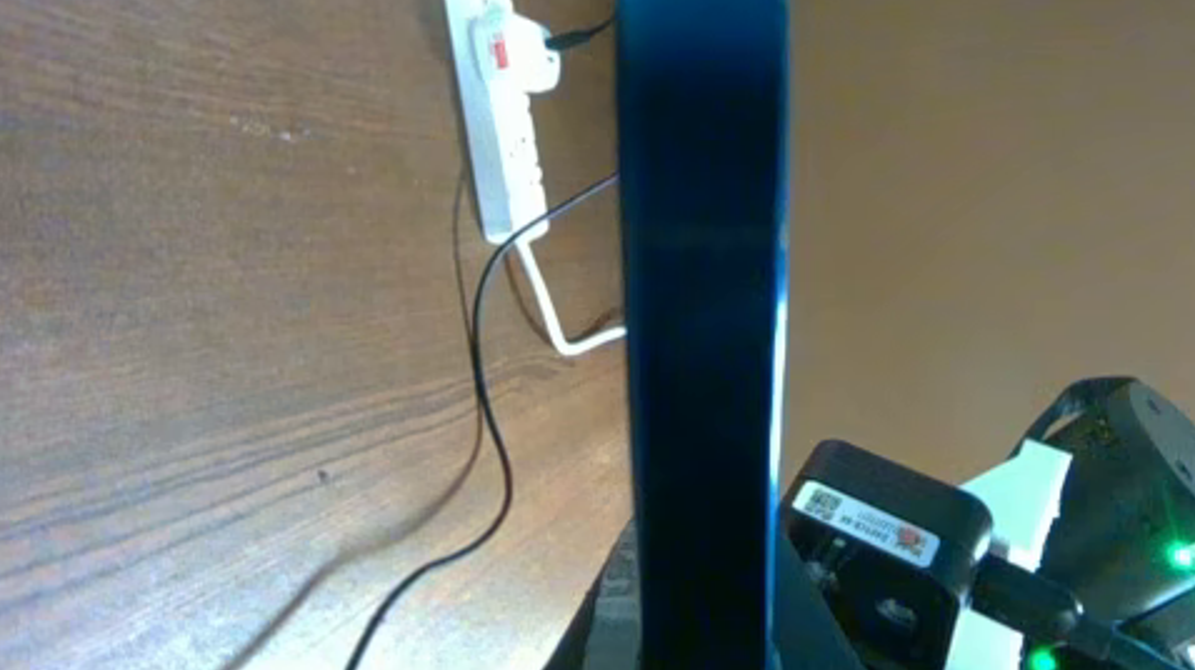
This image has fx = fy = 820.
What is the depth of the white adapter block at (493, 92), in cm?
55.5
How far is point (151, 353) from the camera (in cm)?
31.2
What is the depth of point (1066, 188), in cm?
89.4
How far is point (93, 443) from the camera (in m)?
0.29
